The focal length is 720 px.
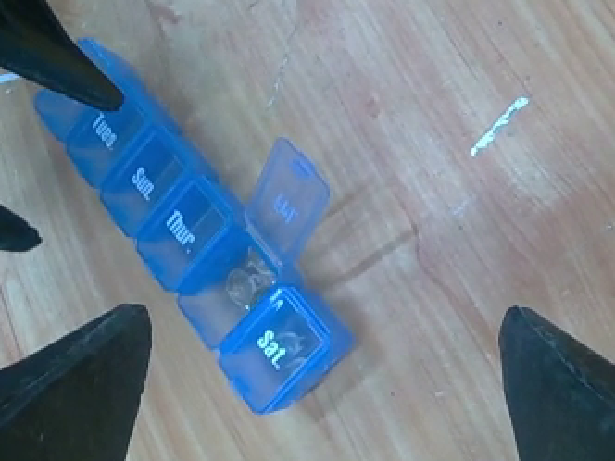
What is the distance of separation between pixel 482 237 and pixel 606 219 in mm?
40

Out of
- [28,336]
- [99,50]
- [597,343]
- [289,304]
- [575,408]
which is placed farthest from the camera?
[28,336]

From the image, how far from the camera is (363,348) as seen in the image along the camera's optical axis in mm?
251

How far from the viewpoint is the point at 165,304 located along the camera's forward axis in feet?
0.966

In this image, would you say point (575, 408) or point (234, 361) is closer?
point (575, 408)

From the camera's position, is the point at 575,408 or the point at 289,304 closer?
the point at 575,408

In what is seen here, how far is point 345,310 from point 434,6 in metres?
0.113

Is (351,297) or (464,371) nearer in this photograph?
(464,371)

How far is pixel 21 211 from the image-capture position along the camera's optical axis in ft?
1.117

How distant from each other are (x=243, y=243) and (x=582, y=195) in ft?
0.385

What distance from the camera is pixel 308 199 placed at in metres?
0.227

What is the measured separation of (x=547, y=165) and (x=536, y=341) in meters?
0.122

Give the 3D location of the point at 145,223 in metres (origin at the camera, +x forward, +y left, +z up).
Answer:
(0.274, 0.060, 0.003)

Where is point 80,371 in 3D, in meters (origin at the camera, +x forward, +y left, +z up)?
(0.116, 0.036, -0.022)

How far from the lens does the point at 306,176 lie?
8.86 inches

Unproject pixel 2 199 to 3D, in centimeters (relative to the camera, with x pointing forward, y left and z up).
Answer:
(34.8, 14.3, 1.5)

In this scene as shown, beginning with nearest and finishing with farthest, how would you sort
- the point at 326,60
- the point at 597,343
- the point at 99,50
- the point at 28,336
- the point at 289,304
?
the point at 597,343 → the point at 289,304 → the point at 326,60 → the point at 99,50 → the point at 28,336

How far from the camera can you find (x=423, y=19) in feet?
0.838

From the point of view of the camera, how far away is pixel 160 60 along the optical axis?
1.022ft

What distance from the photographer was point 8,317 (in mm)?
336

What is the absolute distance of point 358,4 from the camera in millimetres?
269

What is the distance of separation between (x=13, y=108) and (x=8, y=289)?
0.086 metres

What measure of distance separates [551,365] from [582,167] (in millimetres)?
130
